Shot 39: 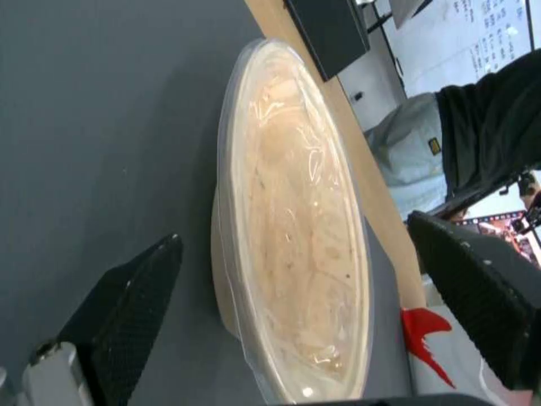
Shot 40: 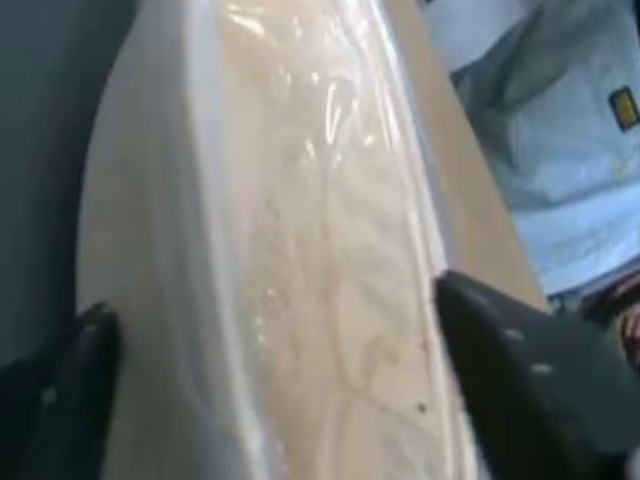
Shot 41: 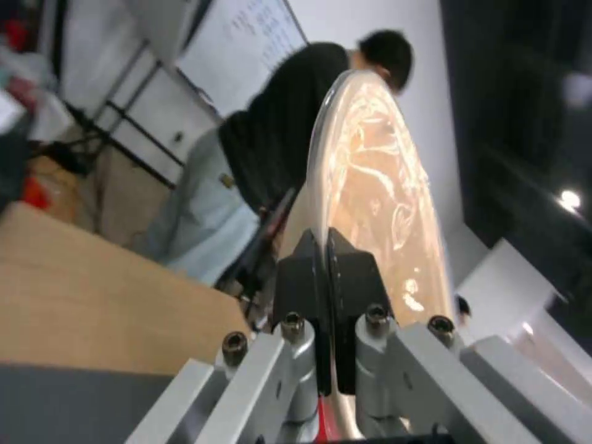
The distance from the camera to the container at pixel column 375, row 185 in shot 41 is 212 mm.
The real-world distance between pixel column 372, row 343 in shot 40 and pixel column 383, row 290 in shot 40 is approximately 13 mm.
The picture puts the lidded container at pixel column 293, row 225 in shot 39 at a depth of 222 mm.
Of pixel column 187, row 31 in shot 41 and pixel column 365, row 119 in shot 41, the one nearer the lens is pixel column 365, row 119 in shot 41.
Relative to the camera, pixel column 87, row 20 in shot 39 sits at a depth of 163 mm.
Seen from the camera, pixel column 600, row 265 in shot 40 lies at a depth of 1225 mm.
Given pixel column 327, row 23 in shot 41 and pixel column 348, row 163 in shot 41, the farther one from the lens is pixel column 327, row 23 in shot 41.
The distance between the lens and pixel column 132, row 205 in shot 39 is 157 mm.
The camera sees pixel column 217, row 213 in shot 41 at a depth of 1190 mm.
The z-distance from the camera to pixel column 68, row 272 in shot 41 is 519 mm.
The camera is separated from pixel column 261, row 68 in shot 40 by 190 mm.
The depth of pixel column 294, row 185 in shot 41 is 1229 mm.
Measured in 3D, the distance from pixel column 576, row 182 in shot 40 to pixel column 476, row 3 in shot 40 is 1880 mm.
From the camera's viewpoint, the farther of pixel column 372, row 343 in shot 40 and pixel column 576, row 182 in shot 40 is pixel column 576, row 182 in shot 40.
